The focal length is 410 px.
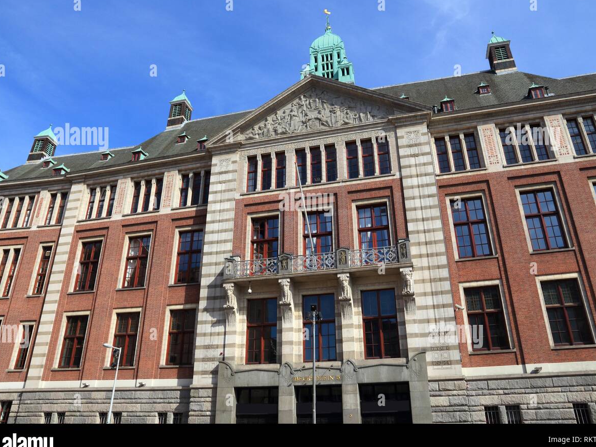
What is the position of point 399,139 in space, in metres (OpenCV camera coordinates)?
(6.44, -5.37, 26.17)

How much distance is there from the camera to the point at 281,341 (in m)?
23.2

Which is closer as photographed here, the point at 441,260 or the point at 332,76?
the point at 441,260

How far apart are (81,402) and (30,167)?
25.7m

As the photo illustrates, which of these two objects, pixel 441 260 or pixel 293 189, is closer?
pixel 441 260

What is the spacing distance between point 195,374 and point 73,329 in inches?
428

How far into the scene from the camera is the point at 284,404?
21543 millimetres

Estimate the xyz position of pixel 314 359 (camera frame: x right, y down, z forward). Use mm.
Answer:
(875, 6963, 21061)

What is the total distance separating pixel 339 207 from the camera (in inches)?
1007

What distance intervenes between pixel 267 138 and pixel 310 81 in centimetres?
494

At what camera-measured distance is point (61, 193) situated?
3435 centimetres

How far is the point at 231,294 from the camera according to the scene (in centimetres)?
2427

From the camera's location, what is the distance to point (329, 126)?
27.8 meters

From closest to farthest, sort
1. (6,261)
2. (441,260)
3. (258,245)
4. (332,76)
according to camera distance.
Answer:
(441,260) < (258,245) < (6,261) < (332,76)

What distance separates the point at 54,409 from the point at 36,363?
3.49 m

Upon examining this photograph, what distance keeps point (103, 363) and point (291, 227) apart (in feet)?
48.6

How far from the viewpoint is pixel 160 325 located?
1043 inches

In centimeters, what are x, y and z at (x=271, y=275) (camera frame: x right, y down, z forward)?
(-153, 303, 2383)

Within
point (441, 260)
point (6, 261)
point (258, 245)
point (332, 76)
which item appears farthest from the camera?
point (332, 76)

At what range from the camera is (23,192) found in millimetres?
35112

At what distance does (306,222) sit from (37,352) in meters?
20.2

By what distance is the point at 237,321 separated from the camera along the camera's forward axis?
79.5ft
